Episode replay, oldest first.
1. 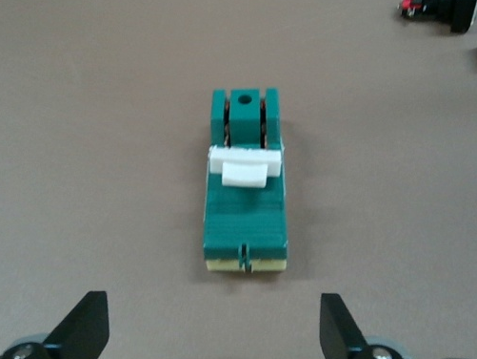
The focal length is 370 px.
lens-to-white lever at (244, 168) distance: 190 millimetres
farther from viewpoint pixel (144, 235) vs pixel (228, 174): pixel (144, 235)
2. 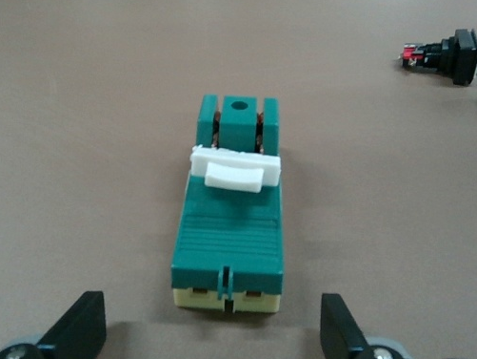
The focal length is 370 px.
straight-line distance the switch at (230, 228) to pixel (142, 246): 54 millimetres
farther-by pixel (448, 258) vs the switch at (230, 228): 28 millimetres
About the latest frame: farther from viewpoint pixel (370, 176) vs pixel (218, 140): pixel (370, 176)
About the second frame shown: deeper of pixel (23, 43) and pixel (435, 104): pixel (23, 43)
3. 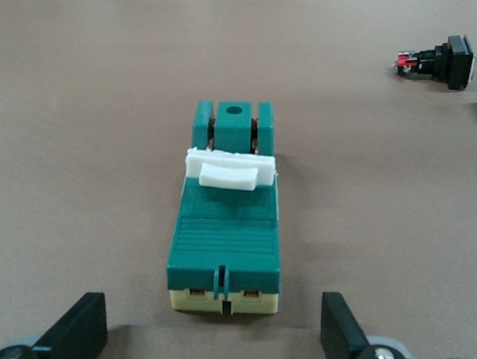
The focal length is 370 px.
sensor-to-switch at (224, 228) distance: 152 millimetres
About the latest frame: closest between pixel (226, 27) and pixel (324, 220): pixel (324, 220)
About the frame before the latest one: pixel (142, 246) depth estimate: 181 millimetres
